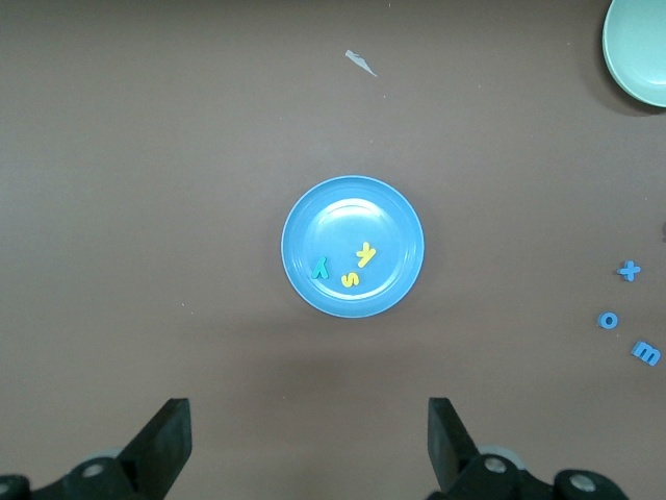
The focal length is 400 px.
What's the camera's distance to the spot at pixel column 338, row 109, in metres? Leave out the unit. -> 0.569
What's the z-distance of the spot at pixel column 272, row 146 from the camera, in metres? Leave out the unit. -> 0.572
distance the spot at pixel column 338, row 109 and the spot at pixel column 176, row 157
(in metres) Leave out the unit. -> 0.241
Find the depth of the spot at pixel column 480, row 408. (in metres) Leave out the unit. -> 0.603
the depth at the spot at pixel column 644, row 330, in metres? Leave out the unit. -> 0.596
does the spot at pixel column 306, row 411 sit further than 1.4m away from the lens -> No
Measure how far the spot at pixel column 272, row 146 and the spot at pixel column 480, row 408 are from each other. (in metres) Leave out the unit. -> 0.494
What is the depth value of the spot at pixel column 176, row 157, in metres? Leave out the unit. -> 0.573
